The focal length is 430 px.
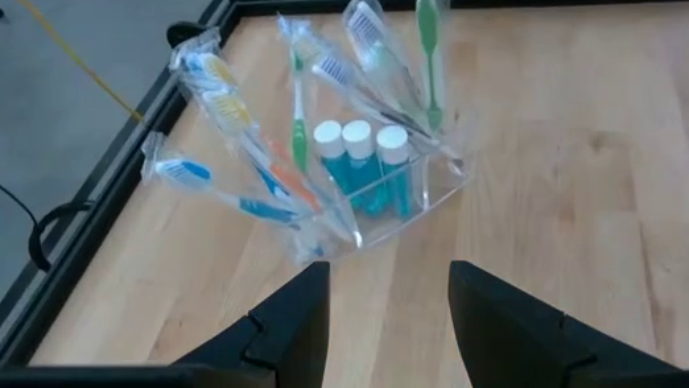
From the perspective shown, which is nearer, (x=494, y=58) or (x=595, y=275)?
(x=595, y=275)

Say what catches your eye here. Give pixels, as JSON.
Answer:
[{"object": "green toothbrush", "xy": [425, 38]}]

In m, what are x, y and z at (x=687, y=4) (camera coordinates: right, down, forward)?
(0.380, -0.210, 0.469)

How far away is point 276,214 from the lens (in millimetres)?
309

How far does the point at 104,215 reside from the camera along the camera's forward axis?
1.443 ft

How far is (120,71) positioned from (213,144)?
203.3cm

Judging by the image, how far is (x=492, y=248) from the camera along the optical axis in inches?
13.72

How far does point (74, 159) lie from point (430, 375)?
6.558 feet

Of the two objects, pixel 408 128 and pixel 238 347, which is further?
pixel 408 128

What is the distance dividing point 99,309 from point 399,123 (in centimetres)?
31.7

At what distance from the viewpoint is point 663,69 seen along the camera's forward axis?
0.423 meters

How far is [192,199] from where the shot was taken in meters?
0.446

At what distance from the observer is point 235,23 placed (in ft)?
2.054

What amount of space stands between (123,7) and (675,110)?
9.627 ft

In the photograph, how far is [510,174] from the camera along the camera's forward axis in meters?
0.386

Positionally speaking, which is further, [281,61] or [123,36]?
[123,36]

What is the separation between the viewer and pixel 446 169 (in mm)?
404

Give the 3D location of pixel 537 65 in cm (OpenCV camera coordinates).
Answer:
(20.9, -13.9, 46.0)
